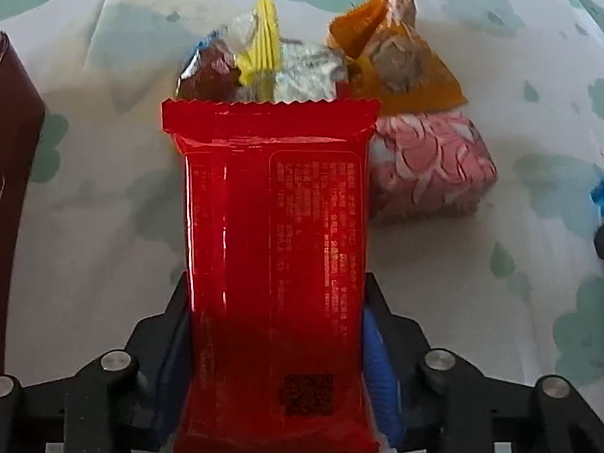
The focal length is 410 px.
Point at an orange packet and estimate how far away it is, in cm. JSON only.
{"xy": [403, 55], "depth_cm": 15.1}
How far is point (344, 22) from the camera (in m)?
0.151
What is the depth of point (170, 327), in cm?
8.9
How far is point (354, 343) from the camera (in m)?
0.095
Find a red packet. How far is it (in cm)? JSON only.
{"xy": [278, 279], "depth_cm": 9.7}
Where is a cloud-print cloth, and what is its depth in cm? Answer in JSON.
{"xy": [577, 29], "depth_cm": 22.4}
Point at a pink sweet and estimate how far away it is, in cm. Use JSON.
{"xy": [433, 167], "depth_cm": 12.6}
